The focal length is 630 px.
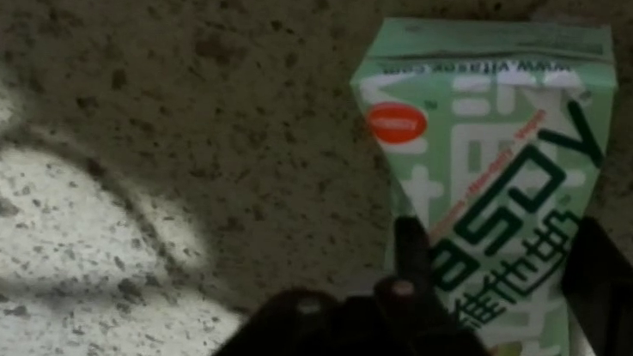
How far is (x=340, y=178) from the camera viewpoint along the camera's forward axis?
21.8 cm

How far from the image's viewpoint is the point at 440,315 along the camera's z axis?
11.3cm

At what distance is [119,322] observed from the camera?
11.16 inches

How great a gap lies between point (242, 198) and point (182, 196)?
0.023m

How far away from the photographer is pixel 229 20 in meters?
0.198

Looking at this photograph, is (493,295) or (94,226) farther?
(94,226)

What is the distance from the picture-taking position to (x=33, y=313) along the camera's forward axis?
0.293 metres

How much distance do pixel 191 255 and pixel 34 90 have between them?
0.265ft

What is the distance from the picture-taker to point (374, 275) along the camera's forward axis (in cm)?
23.2

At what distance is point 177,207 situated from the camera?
241mm

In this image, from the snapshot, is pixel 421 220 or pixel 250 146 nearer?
pixel 421 220

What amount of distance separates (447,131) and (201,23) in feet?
0.320

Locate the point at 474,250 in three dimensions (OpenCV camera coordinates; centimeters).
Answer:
(3.9, 1.8, 15.3)

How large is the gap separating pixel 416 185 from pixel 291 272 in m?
0.108

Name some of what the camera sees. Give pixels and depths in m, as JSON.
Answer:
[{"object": "juice box", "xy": [486, 93], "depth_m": 0.133}]

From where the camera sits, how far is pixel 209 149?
0.225 m

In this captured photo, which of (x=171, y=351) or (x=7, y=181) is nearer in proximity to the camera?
(x=7, y=181)

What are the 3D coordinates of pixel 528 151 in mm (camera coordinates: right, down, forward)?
(48, -6, 137)
